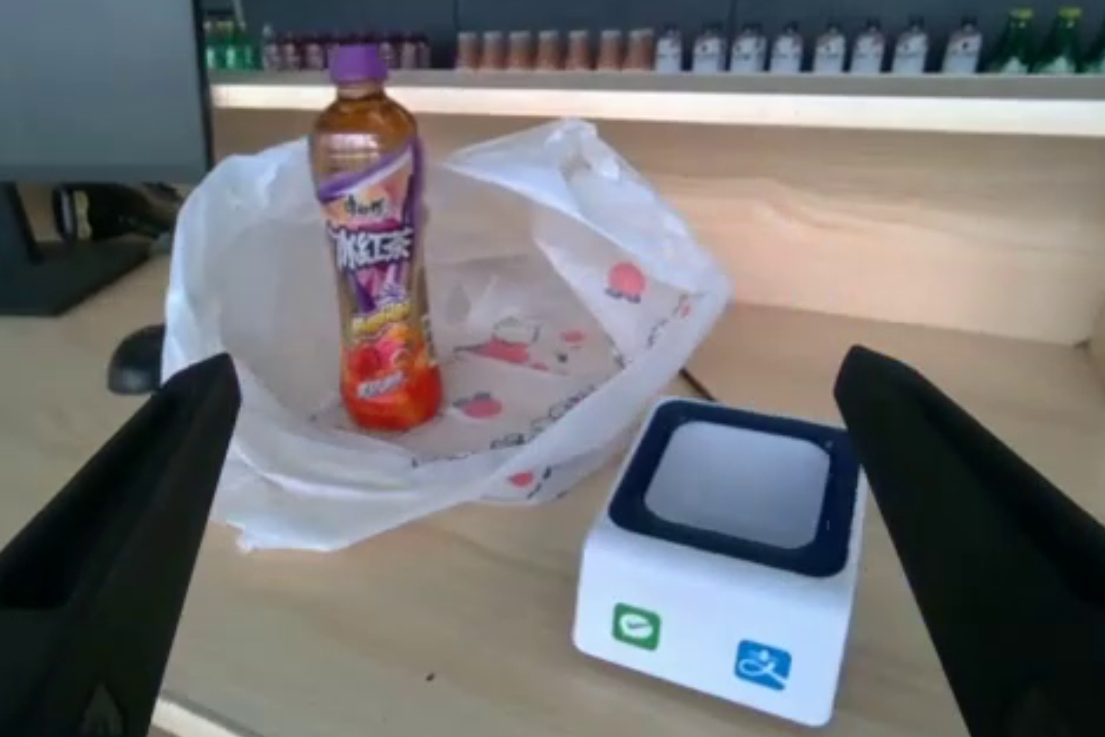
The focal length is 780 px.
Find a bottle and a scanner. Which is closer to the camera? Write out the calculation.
Bottle: at (373, 281), depth ≈ 44.7 cm
Scanner: at (726, 561), depth ≈ 28.9 cm
Compare the depths: 28.9 < 44.7
Closer to the camera: scanner
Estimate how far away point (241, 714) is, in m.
0.319
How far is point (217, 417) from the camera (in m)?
0.112
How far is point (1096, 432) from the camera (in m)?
0.455
